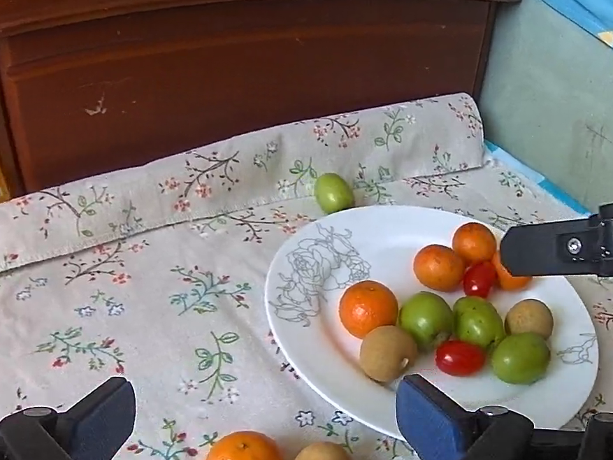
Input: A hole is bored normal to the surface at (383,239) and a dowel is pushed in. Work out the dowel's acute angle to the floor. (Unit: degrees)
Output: 73°
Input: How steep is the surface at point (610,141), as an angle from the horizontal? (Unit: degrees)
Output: 90°
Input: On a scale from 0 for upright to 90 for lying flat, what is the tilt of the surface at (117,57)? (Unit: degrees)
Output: 2°
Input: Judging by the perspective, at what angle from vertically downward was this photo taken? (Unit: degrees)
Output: 55°
